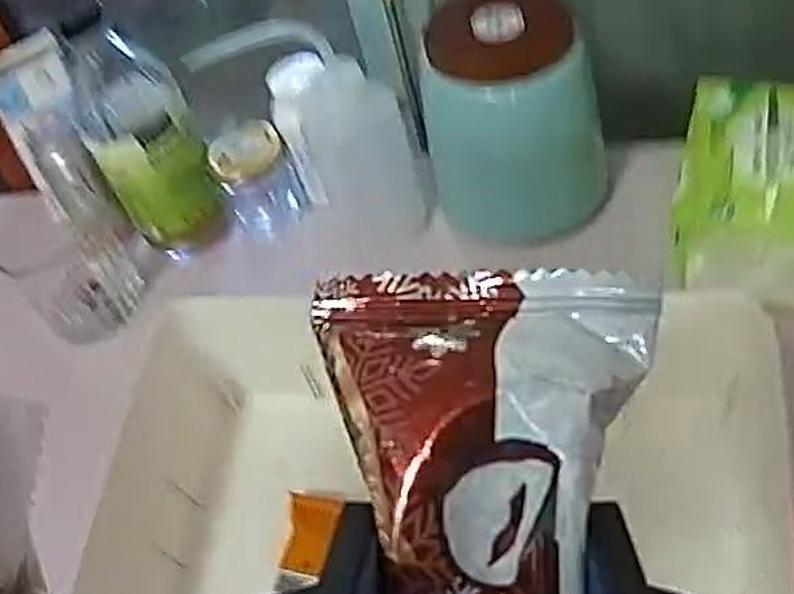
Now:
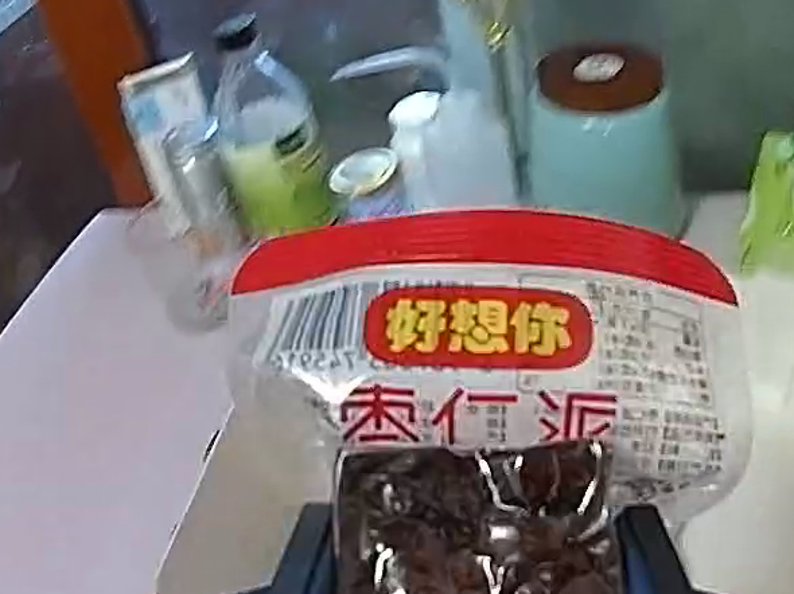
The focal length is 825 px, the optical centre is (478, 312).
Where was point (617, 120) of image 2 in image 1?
[520, 88]
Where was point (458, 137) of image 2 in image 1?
[339, 116]
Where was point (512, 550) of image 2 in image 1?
moved
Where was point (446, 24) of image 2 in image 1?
out of view
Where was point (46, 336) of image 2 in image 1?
out of view
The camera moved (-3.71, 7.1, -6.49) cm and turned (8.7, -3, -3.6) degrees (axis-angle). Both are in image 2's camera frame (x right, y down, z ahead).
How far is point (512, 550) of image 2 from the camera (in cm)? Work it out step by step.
Match in image 1: it moved, so can't triangulate
Depth: about 10.4 cm
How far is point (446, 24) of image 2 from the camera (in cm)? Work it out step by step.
Match in image 1: out of view, so can't triangulate
Depth: about 60.4 cm
